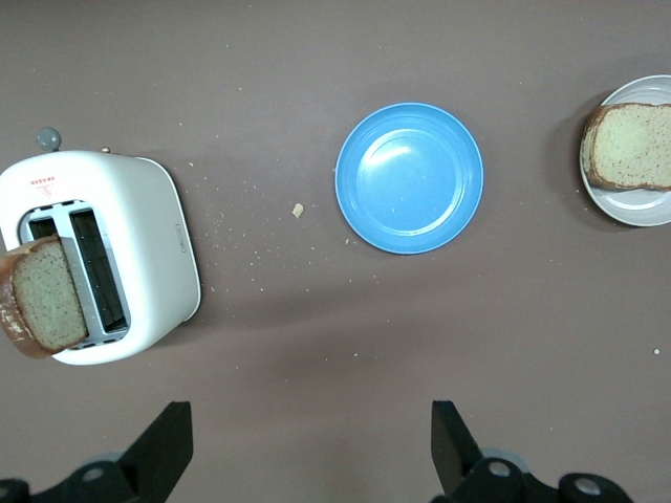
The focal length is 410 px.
Prompt: Please say which way the toast slice at (40, 309) must be moved horizontally for it to be centred in this photo.
Response: right

Prompt: Is the toast slice at (40, 309) positioned nearer to the camera than the blue plate at (409, 168), or farther away from it? Answer with closer or farther.
Response: closer

Prompt: Is the robot hand farther right than the toaster at (112, 209)? (Y/N)
Response: Y

Prompt: Tell me the move, in the camera's own directions (left/right, up/down, forward/back), that brings the toaster at (112, 209) to where the blue plate at (409, 168) is. Use inches. Round it.
Response: right by 13 inches, up by 3 inches, forward by 6 inches

Prompt: To drag the toast slice at (40, 309) across to the blue plate at (409, 168), does it go up or down in the image?
Response: up

